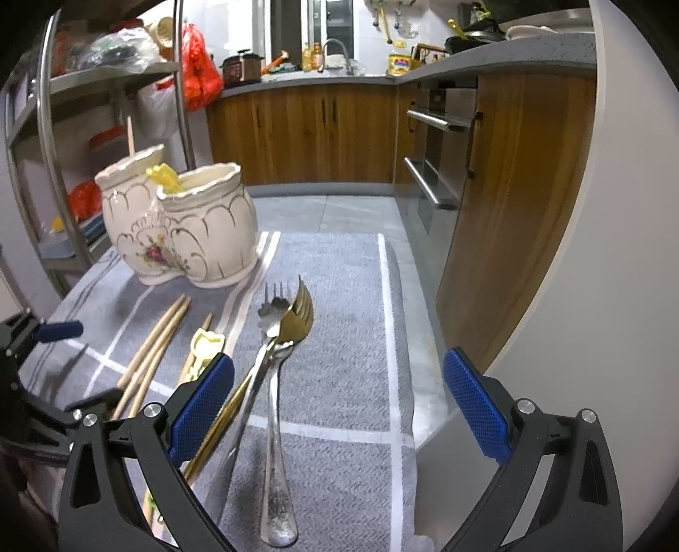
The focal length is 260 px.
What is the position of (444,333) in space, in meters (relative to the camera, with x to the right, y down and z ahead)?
(0.289, 0.148, 0.680)

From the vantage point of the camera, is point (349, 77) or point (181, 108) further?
point (349, 77)

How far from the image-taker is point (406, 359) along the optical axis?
17.4 cm

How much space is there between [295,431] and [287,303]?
0.294ft

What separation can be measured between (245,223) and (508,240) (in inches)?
15.24

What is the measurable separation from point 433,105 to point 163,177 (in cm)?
83.3

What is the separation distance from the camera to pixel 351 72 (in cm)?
144.9

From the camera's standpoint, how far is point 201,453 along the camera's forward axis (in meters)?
0.112

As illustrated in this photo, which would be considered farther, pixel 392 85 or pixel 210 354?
pixel 392 85

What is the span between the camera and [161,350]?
169 millimetres

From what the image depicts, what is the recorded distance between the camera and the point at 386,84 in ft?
3.841

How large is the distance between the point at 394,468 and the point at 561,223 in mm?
314

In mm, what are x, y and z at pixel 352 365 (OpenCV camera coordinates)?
(8, 56, 166)

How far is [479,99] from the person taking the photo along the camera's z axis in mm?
381

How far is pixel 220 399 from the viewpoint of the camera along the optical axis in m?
0.090

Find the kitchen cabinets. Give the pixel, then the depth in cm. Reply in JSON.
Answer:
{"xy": [310, 131], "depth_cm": 139.6}

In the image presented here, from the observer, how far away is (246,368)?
16.4 centimetres

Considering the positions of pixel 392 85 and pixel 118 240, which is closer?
pixel 118 240
